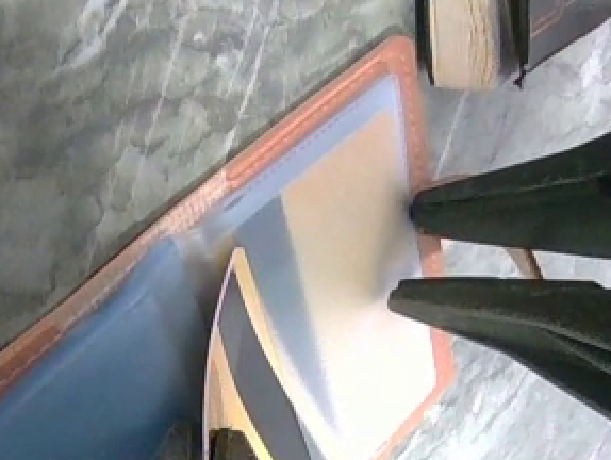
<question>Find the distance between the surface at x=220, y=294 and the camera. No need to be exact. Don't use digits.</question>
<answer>Sixteen centimetres.</answer>
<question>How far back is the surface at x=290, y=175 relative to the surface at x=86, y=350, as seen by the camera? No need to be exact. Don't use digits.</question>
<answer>Three centimetres.</answer>
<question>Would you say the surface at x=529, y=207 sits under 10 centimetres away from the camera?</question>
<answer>No.</answer>
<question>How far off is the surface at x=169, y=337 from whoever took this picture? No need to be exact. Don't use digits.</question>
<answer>Fifteen centimetres.</answer>
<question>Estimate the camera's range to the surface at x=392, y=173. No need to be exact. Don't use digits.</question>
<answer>Twenty centimetres.</answer>
